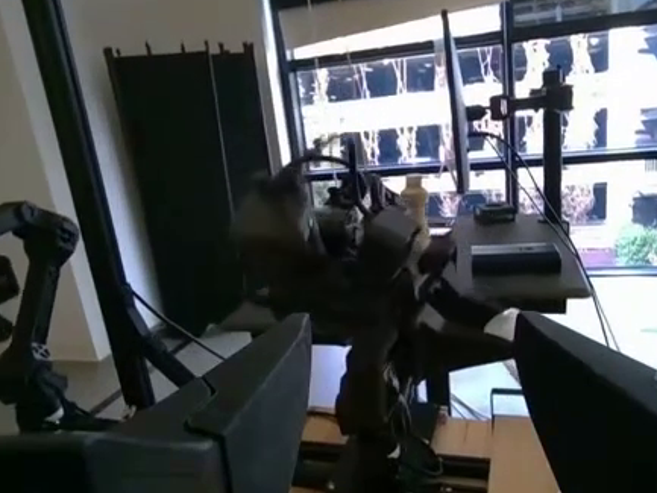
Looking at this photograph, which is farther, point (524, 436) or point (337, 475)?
point (337, 475)

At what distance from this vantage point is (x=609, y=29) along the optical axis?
9.548 ft

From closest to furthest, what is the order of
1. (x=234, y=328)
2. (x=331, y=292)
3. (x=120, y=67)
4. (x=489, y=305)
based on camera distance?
(x=489, y=305) → (x=331, y=292) → (x=234, y=328) → (x=120, y=67)

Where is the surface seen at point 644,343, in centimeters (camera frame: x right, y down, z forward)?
(165.9, 51.1, 243.0)

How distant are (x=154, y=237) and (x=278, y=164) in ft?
3.13

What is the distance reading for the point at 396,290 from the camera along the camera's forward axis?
38.8 cm

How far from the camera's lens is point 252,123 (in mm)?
3302

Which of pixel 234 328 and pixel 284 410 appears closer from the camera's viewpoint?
pixel 284 410

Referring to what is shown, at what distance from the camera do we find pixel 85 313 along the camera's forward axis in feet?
10.42

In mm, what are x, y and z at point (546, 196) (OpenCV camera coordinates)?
(593, -136, 1284)

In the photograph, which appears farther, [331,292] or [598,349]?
[331,292]

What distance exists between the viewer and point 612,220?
3235mm

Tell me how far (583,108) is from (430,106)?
3.308 ft

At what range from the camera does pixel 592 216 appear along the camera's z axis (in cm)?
327.2

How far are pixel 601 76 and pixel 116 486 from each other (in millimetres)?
3629

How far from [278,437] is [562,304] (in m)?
0.90

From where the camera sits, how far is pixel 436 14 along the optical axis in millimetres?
3186

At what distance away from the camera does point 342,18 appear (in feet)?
11.03

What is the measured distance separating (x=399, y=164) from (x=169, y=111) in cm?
157.0

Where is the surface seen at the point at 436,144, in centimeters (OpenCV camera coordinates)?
(76.0, -71.4, 340.1)

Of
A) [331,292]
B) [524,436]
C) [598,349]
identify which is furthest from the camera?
[524,436]

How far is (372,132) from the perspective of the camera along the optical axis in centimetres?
352.6

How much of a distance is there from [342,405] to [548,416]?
540 mm
